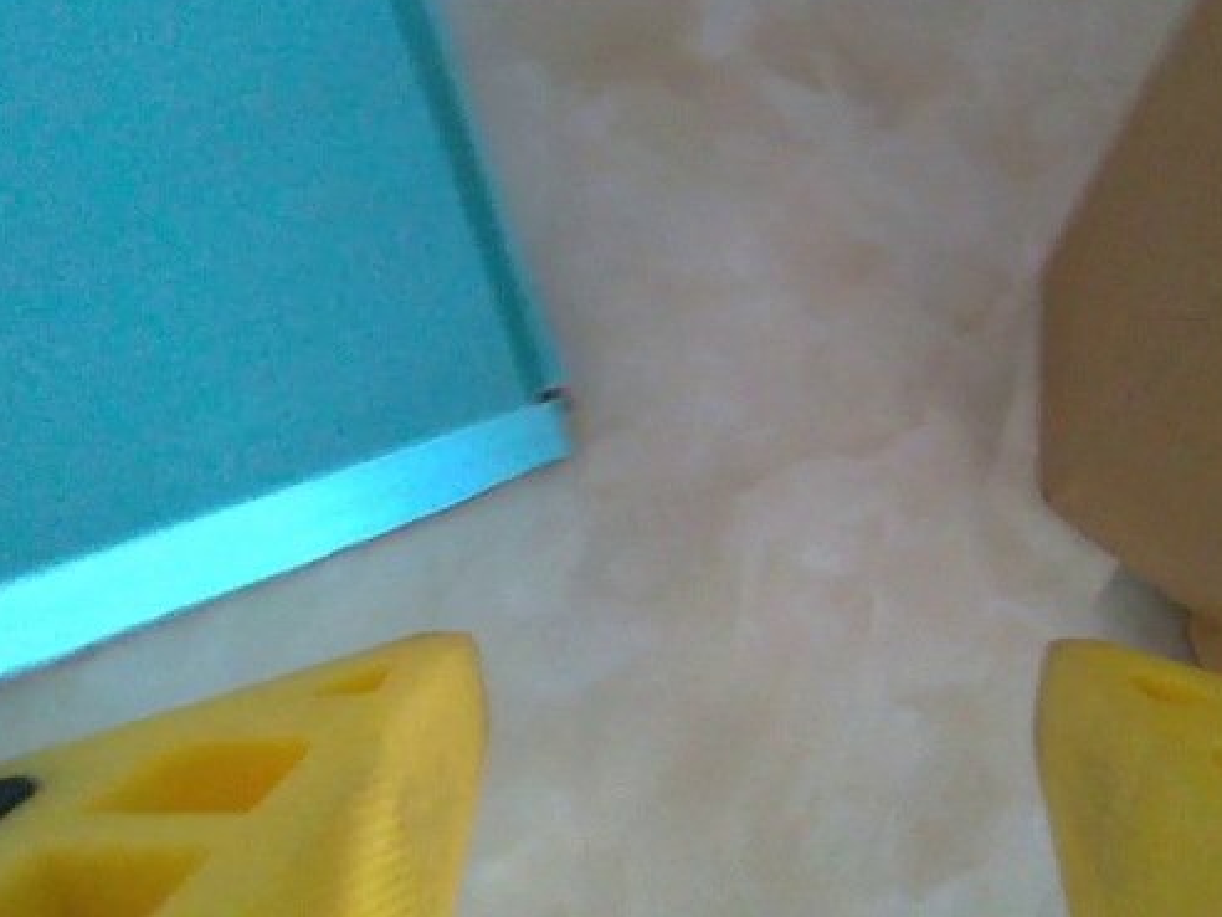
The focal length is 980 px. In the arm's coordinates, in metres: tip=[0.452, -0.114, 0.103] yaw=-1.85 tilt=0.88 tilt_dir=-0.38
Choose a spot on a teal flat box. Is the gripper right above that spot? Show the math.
Teal flat box: pixel (202, 224)
Where the gripper would land: (701, 723)
Error right in the image: about -0.088 m
Error up in the image: about 0.074 m
Image right, in the arm's axes = (cos(yaw), sin(yaw)) = (cos(-1.85), sin(-1.85)) = (-0.276, -0.961)
Image up, in the arm's axes = (-sin(yaw), cos(yaw)) = (0.961, -0.276)
Move = error right * image right + error up * image up = -0.088 * (-0.276, -0.961) + 0.074 * (0.961, -0.276) = (0.095, 0.064) m
Target = tip + move = (0.452, -0.114) + (0.095, 0.064) = (0.547, -0.050) m
Distance to move = sqrt(0.095^2 + 0.064^2) = 0.115 m
Lined up (within 0.02 m)? 0.115 >= 0.02, so no
